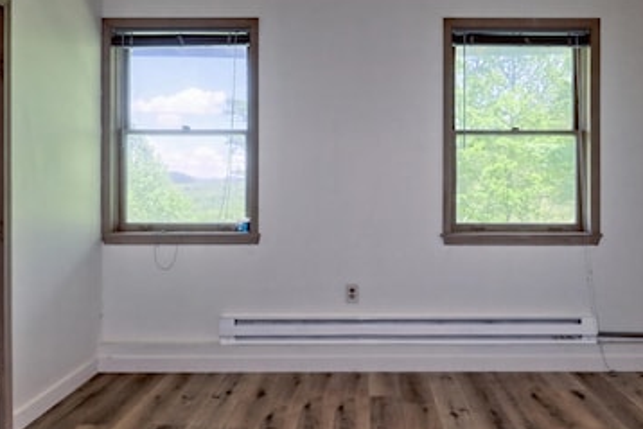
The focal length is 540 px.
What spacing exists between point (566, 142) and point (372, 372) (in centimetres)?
201

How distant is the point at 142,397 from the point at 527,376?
2.36 metres

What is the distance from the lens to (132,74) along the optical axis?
3717 millimetres

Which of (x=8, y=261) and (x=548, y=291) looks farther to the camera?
(x=548, y=291)

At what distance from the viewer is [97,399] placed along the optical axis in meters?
3.24

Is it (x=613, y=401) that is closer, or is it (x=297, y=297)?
(x=613, y=401)

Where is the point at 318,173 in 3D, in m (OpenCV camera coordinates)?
(-0.01, -0.28, 3.58)

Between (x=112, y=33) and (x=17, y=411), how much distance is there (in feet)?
7.66

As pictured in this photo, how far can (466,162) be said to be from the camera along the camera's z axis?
3.54 meters

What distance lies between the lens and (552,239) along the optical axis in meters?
3.45

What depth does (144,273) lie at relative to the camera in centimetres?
368

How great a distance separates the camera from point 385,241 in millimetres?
3559

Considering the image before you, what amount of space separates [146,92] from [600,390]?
11.4 feet

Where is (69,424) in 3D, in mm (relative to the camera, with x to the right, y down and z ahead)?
(-1289, 1081, 2915)

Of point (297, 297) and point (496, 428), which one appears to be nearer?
point (496, 428)

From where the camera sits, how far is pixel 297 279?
11.8ft

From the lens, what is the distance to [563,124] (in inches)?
137

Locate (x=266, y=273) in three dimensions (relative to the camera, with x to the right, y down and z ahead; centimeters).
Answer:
(-35, 39, 363)

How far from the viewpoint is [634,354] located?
3.43 m

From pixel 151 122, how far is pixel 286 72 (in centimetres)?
98

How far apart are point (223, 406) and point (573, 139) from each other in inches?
109
